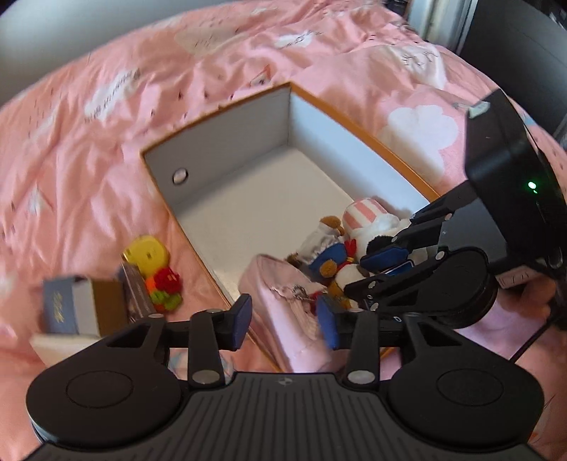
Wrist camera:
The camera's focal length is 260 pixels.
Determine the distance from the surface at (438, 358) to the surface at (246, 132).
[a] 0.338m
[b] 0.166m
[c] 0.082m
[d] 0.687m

a

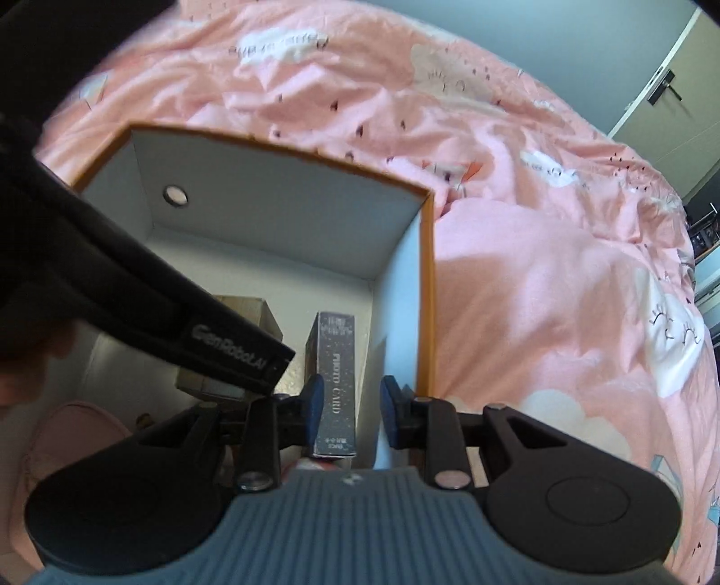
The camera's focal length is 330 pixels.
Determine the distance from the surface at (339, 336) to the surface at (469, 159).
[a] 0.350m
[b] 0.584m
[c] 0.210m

a

